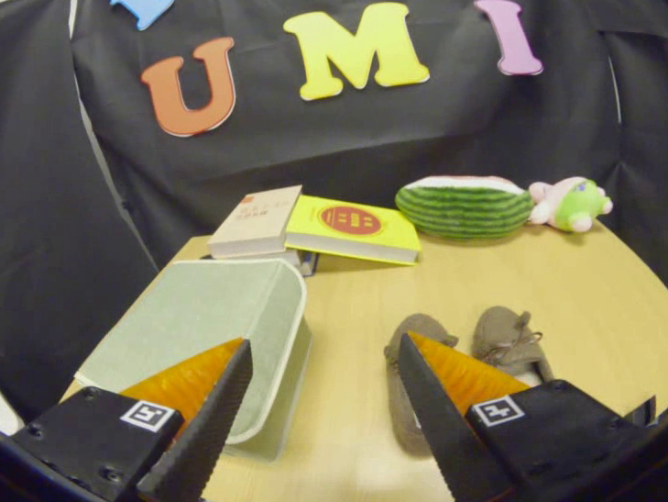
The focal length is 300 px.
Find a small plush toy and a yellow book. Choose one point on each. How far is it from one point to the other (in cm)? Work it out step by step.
Small plush toy: at (461, 207), depth ≈ 52.9 cm
Yellow book: at (334, 228), depth ≈ 58.0 cm
Offset across the image ≈ 25.0 cm
Depth offset = 58.0 - 52.9 = 5.1 cm
Total distance = √(offset across the image² + depth offset²) = √(25.0² + 5.1²) = 25.5 cm
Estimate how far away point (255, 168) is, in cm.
84.0
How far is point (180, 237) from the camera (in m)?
0.994
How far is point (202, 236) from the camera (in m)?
0.931
